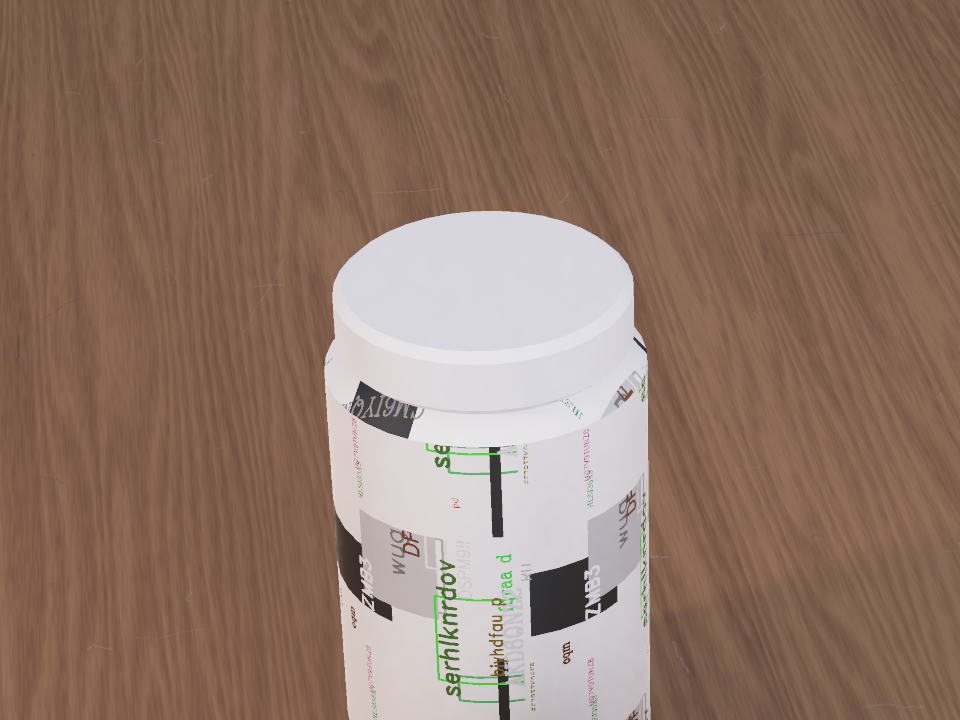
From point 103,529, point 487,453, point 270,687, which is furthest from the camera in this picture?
point 103,529

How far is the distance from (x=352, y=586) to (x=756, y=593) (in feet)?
0.45

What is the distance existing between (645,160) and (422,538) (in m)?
0.34

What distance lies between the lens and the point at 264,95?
103.7 centimetres

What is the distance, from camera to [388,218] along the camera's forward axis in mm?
963

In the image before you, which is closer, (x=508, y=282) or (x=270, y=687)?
(x=508, y=282)

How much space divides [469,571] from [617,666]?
0.05 m

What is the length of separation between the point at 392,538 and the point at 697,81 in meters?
0.40

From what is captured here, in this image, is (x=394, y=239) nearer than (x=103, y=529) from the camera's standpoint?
Yes

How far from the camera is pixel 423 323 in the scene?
65.6 cm

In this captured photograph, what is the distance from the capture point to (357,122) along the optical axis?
40.09 inches

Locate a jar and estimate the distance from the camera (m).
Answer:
(490, 473), 0.655 m

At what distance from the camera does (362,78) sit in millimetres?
1046

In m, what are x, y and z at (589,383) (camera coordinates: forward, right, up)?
(0.657, 0.022, -0.005)

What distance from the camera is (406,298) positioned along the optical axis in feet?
2.18

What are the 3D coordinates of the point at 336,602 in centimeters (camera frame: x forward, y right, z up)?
(79.3, -3.6, -6.0)

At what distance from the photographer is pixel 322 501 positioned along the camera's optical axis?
83.2 centimetres

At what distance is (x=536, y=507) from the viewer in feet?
2.17
